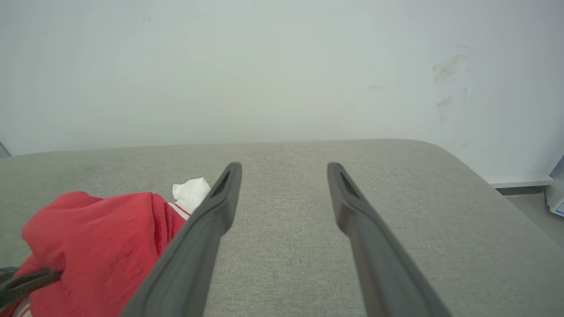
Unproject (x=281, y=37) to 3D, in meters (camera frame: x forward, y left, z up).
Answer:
(0.502, -0.002, 0.279)

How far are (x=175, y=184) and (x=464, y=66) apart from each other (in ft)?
2.372

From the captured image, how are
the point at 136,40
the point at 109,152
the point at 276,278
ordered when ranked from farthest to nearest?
the point at 136,40 > the point at 109,152 > the point at 276,278

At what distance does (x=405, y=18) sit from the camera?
1.582 feet

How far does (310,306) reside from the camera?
193mm

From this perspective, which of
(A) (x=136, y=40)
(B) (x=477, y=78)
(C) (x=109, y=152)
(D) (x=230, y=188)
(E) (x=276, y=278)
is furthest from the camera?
(B) (x=477, y=78)

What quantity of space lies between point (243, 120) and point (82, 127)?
49.6 cm

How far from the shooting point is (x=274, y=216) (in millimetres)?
276

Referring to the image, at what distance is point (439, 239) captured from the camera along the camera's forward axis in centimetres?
24.5

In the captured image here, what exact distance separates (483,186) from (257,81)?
0.505 metres

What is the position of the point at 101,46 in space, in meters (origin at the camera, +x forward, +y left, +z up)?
(0.512, 0.443, 0.272)

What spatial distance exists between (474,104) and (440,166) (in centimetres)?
37.6

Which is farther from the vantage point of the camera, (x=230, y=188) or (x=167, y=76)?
(x=167, y=76)

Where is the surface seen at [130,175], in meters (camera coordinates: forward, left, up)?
(0.368, 0.260, -0.033)

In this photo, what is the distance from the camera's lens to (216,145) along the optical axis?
1.516 feet

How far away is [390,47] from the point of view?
0.513 metres

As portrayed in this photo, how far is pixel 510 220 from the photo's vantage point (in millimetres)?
269

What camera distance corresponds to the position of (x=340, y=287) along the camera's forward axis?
20.5 cm

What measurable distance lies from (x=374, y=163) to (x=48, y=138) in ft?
3.122

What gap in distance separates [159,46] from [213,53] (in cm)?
13.1

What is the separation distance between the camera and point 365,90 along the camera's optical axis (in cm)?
56.5

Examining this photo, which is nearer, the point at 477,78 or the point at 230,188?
the point at 230,188

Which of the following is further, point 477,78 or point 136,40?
point 477,78
